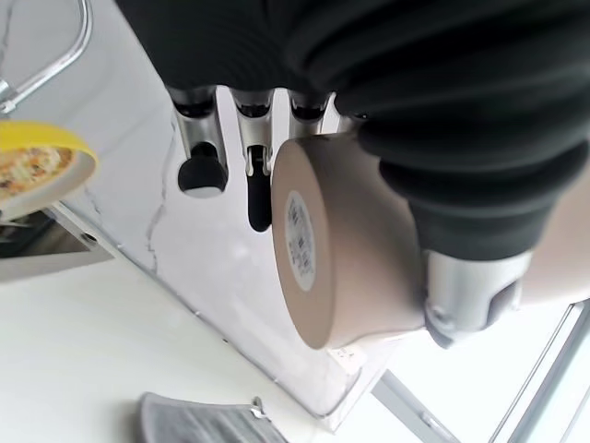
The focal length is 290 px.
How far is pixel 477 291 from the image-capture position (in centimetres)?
7.8

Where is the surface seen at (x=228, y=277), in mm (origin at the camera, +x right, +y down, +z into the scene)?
(-169, 92, 683)

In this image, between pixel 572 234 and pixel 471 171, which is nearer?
pixel 471 171

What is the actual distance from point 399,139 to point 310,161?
0.110ft

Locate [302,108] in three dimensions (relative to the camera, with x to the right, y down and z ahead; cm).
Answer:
(0.1, -5.9, 13.1)

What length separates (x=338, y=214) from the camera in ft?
0.294

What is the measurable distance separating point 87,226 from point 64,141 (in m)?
0.327

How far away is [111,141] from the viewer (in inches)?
23.63

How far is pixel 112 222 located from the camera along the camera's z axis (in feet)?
1.979

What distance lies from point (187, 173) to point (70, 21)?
0.736 meters

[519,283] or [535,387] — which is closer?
[519,283]

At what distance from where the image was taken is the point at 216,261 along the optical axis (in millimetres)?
673

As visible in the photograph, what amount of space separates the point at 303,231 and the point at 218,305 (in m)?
0.623

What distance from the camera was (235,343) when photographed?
0.691 metres

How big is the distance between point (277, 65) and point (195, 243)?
63.0 cm

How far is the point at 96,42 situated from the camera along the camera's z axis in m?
0.588

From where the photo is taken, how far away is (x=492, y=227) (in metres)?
0.067

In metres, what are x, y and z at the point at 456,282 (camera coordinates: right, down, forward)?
(0.043, 0.012, 0.079)

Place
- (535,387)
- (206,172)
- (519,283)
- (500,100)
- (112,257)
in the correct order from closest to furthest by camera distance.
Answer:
(500,100) < (519,283) < (206,172) < (112,257) < (535,387)

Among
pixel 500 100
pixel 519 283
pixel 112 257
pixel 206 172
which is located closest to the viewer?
pixel 500 100

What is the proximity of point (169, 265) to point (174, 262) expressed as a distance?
0.041 ft

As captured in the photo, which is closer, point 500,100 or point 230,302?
point 500,100

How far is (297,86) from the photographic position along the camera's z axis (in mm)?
84
